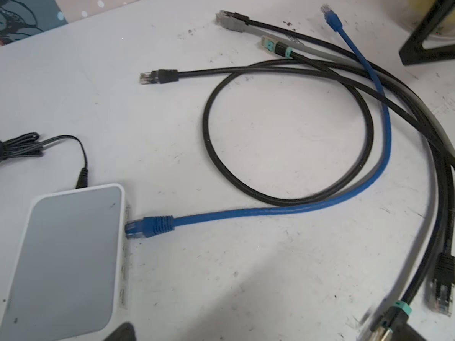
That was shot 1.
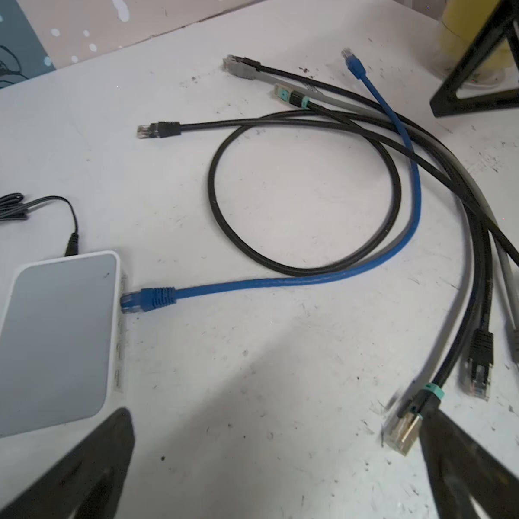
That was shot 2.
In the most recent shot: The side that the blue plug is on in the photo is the left.
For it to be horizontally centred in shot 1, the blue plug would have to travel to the right.
